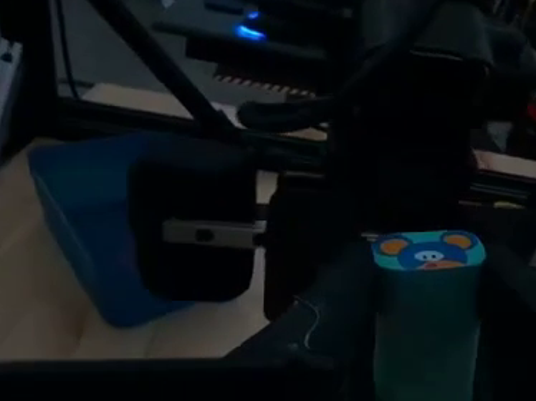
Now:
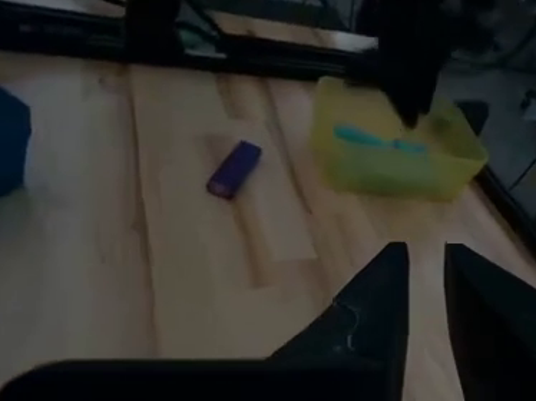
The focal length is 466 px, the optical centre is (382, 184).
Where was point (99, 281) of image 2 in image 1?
hidden
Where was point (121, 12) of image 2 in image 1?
[323, 136]
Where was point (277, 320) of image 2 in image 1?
out of view
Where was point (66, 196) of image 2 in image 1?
hidden
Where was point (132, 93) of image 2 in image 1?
hidden
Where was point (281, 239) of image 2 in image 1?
hidden
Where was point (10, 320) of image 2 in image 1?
out of view
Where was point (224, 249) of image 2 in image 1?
hidden
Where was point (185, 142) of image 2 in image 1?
hidden
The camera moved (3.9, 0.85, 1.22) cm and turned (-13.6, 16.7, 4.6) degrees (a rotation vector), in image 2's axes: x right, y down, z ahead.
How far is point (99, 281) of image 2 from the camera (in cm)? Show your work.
Match in image 1: hidden, so can't triangulate
Estimated depth ≈ 32.4 cm
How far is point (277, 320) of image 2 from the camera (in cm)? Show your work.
Match in image 1: out of view, so can't triangulate
Estimated depth ≈ 35.0 cm
